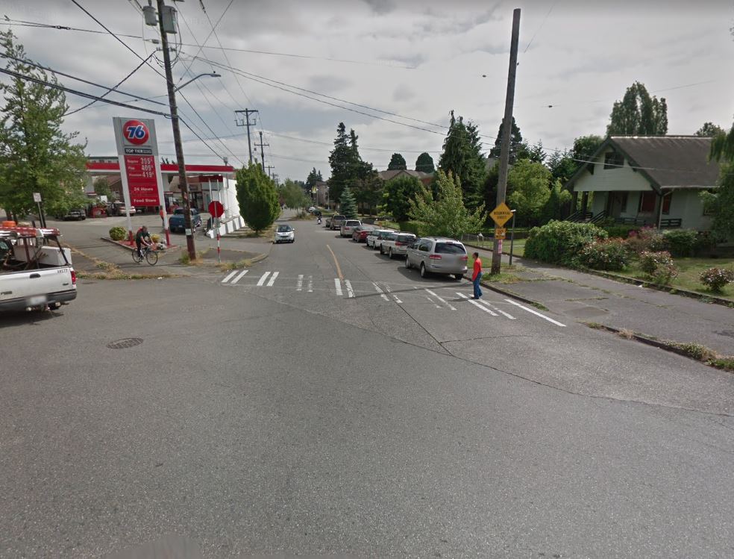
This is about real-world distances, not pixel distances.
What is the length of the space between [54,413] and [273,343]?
3287 millimetres

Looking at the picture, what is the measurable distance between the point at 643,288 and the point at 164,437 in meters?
15.0

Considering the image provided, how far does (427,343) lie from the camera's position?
724 cm

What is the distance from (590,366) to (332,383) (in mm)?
4486

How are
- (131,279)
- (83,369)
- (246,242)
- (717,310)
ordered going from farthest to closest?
(246,242) > (131,279) > (717,310) > (83,369)

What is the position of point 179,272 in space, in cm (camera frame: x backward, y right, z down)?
(-1524, -782, -31)

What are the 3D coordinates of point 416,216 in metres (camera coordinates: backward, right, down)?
(-27.88, 3.78, -4.77)

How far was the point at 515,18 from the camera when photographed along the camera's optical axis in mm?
13383

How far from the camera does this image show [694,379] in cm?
584

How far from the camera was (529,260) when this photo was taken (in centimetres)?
1934

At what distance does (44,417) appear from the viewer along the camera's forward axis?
14.0 ft

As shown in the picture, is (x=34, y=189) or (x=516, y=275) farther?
(x=34, y=189)

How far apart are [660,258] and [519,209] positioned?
20.6 metres

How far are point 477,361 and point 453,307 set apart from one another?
409 centimetres

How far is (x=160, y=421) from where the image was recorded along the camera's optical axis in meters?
4.24

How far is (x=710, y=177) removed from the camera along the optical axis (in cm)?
2306

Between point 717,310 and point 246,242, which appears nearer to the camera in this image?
point 717,310

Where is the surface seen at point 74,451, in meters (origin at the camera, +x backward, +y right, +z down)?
(-3.67, -2.93, 1.72)

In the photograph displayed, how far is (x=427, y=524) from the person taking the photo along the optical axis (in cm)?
286

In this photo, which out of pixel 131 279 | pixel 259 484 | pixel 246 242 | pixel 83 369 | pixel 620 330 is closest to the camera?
pixel 259 484

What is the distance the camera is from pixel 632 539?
275 cm

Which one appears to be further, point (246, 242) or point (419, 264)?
point (246, 242)

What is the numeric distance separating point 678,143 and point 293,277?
1147 inches
